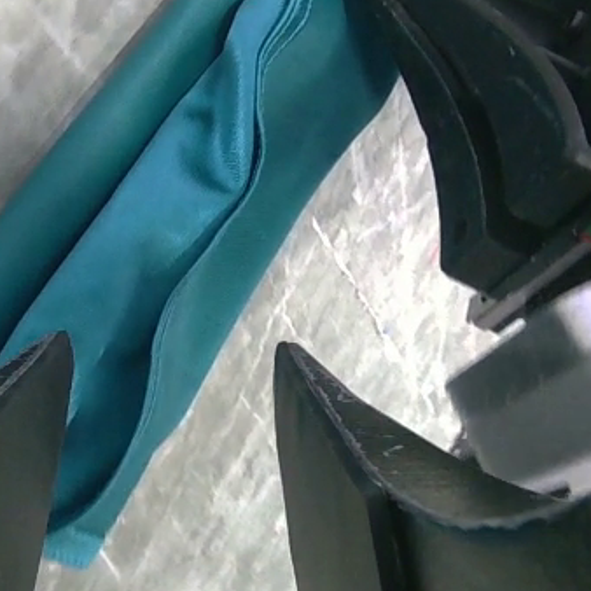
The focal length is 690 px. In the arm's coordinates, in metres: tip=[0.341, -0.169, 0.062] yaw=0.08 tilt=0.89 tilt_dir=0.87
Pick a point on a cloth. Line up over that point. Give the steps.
Cloth: at (137, 243)
Spot straight below the gripper: (101, 320)
Offset right in the image ≈ 0.011 m
Offset up in the image ≈ 0.018 m
Image right, in the arm's axes = (cos(yaw), sin(yaw)) = (cos(0.08), sin(0.08)) = (0.997, 0.080)
Image up, in the arm's axes = (-sin(yaw), cos(yaw)) = (-0.080, 0.997)
Move = offset right * image right + offset up * image up = 0.011 * (0.997, 0.080) + 0.018 * (-0.080, 0.997) = (0.010, 0.019) m
Target = tip + move = (0.341, -0.169) + (0.010, 0.019) = (0.351, -0.150) m
Length of the move = sqrt(0.010^2 + 0.019^2) = 0.021 m
Lined up before the move (within 0.02 m)? 0.021 >= 0.02, so no
